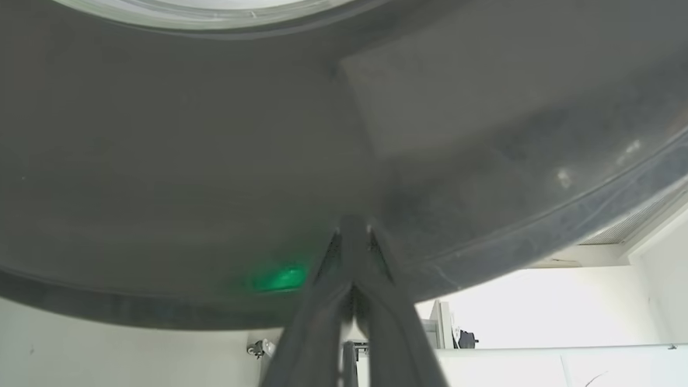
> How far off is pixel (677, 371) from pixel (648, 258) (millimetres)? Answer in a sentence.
Pixel (648, 258) and pixel (677, 371) sit about 1789 millimetres from each other.
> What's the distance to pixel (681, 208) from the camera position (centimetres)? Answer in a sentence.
The estimated depth of pixel (681, 208) from the camera is 241.7 centimetres.
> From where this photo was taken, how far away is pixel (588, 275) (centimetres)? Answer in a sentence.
The range from the camera to pixel (588, 275) is 280.5 centimetres.
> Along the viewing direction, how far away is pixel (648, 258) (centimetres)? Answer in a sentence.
In this image, the depth of pixel (648, 258) is roughly 272.0 centimetres.
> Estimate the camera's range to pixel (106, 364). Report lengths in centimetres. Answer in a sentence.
The camera sees pixel (106, 364) at a depth of 68.2 centimetres.
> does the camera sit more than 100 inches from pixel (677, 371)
no
